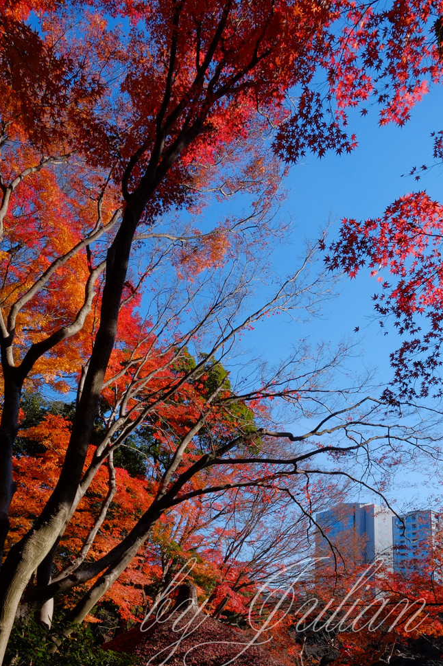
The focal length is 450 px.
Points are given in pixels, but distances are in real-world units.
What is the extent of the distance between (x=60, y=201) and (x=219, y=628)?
388 inches

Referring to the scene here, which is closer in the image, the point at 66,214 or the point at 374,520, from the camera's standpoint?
the point at 66,214

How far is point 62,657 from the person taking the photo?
4.21 meters

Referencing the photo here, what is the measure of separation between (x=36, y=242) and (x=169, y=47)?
7425 mm

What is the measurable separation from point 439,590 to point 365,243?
606cm

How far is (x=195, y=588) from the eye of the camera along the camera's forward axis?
916 cm

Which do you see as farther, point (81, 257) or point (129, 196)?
point (81, 257)

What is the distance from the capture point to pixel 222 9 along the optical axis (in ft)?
14.6

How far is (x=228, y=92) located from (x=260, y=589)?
21.0ft

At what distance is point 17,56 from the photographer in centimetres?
493

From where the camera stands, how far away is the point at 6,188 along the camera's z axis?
5794mm

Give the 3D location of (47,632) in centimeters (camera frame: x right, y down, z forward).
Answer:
(-162, 279, 424)

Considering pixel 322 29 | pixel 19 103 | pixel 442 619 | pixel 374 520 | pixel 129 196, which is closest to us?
pixel 129 196

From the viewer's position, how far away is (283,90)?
5.11m

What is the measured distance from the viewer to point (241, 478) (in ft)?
33.1

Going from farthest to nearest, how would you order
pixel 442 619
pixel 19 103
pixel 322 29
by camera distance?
pixel 442 619
pixel 19 103
pixel 322 29

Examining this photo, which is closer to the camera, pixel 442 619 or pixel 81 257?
pixel 442 619

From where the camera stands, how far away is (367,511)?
1480 cm

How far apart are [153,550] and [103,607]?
3291 mm

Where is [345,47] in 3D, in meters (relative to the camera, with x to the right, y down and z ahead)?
(1.38, -3.17, 4.99)

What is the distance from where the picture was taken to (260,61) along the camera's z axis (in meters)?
4.58

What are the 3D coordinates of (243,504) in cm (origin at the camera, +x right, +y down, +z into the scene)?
(48, 382, 1016)

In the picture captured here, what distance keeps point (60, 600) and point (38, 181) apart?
936 cm
